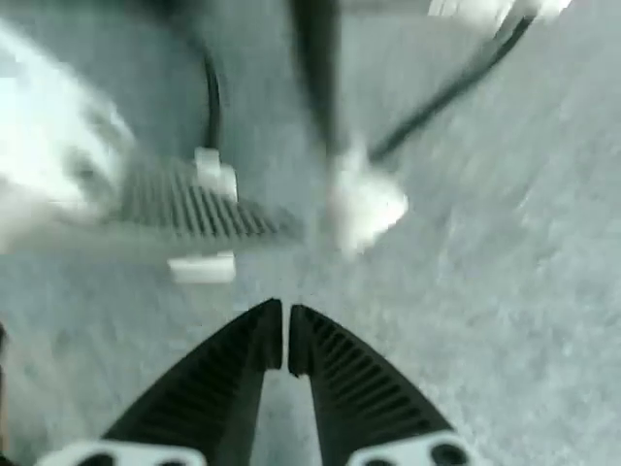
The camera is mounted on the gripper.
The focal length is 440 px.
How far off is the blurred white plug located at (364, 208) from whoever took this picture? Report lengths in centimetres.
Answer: about 22.4 cm
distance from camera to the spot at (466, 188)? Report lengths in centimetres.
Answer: about 22.7 cm
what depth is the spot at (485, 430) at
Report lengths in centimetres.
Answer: about 22.1 cm
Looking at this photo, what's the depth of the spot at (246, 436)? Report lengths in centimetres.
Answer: about 10.0 cm
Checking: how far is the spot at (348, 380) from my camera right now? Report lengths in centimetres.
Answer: about 9.8 cm
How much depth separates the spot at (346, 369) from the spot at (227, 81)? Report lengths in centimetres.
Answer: about 12.3 cm
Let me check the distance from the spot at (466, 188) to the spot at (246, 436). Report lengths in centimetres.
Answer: about 17.1 cm
